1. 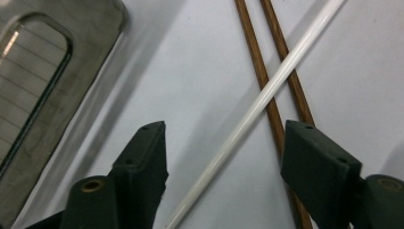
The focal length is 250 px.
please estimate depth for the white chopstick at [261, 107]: ~137 millimeters.
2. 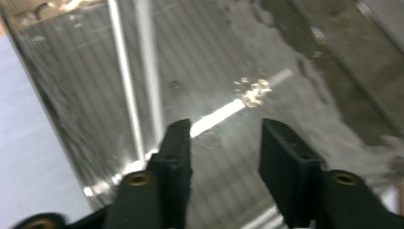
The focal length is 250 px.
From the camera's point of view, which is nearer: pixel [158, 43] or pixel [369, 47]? Pixel [369, 47].
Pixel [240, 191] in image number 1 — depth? ~135 millimeters.
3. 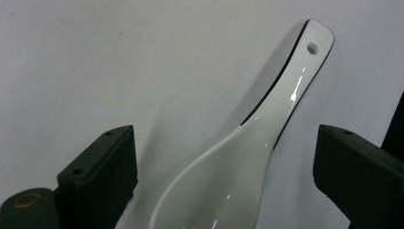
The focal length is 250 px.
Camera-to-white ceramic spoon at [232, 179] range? ~111 millimeters.
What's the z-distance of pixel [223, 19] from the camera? ~126 millimeters.
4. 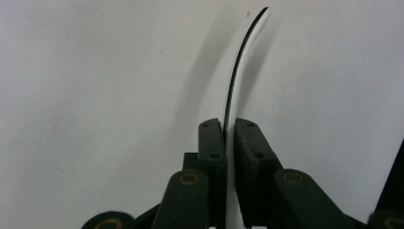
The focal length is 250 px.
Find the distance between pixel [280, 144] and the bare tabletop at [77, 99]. ~113 millimeters.
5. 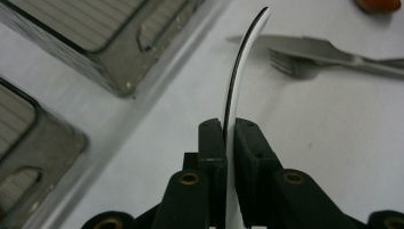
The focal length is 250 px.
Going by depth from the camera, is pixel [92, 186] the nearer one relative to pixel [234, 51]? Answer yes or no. Yes.
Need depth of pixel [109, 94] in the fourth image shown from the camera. ~135 millimeters.
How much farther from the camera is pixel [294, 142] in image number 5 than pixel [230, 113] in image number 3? 93 millimeters.
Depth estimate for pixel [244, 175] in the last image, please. ~80 millimeters.
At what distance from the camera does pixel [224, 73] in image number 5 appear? ~231 millimeters.
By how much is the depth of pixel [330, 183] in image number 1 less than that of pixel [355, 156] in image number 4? 64 millimeters.
